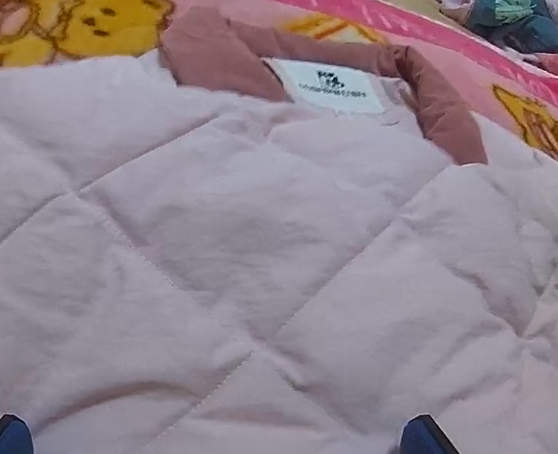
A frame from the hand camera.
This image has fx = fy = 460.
Q1. What's the distance between the surface at (x=187, y=135) and the surface at (x=443, y=90) (centimetres)? Digits only.
A1. 26.2

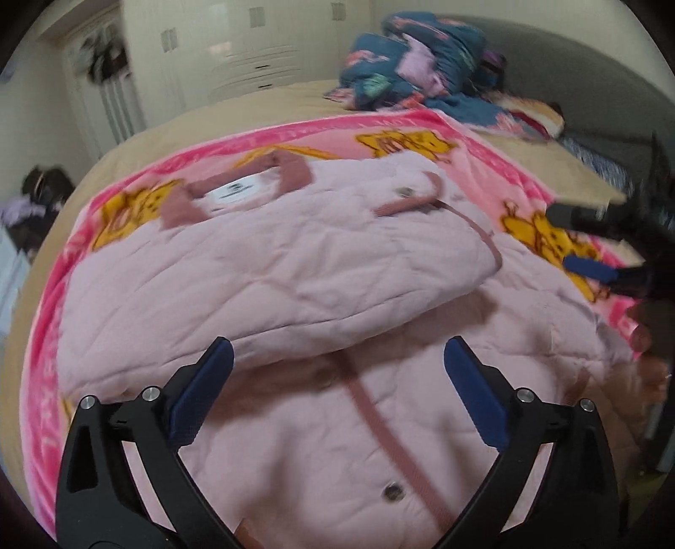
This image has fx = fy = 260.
Q2. What's the distance between the surface at (x=436, y=216) and the surface at (x=453, y=240) (centimetres)? Digits only.
A2. 3.2

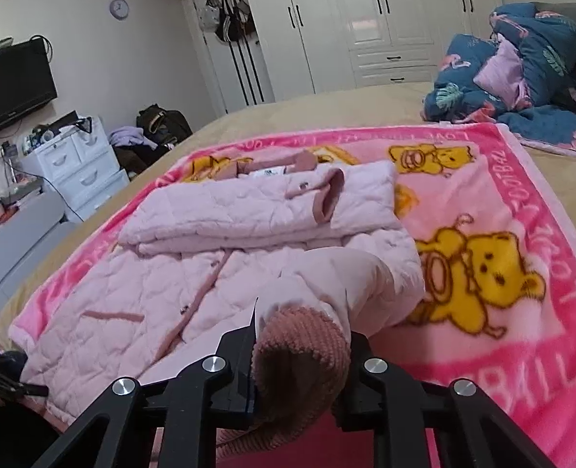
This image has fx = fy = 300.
Q3. What's the distance between the surface at (x=524, y=374) and the surface at (x=519, y=299) (centimetres)? Digits only.
A3. 9.6

